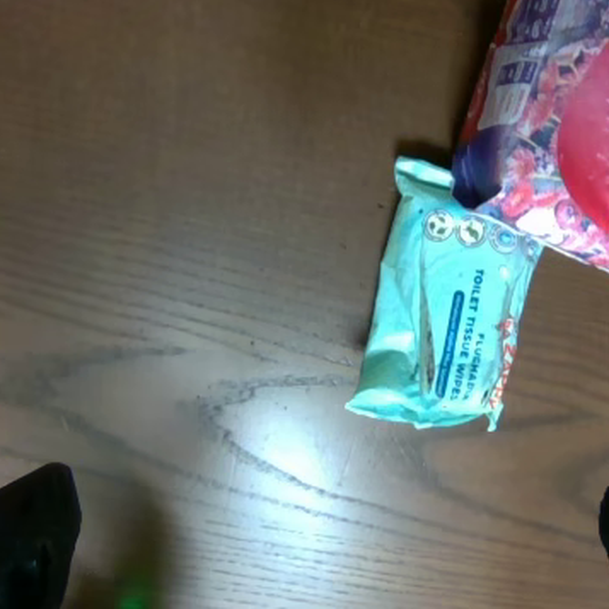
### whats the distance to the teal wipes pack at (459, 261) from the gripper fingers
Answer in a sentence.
The straight-line distance between the gripper tips and the teal wipes pack at (459, 261) is 17.0 cm.

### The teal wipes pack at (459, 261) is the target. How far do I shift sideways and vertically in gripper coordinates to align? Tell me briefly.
Move 5.5 cm right and 2.0 cm down.

